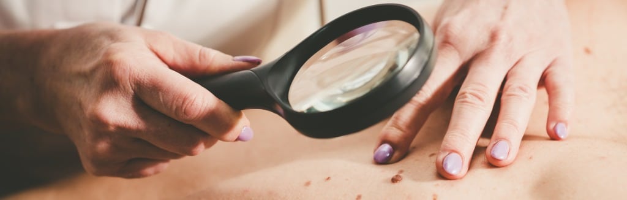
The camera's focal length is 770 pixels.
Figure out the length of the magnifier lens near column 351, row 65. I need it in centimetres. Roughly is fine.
Roughly 8 cm.
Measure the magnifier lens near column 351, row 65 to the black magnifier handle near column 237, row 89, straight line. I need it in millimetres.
Close to 67 mm.
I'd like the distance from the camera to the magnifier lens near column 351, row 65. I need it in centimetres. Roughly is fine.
About 43 cm.
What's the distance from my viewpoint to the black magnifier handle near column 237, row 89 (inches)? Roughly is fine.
Roughly 17 in from the viewpoint.
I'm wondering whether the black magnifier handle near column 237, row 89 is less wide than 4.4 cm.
Yes
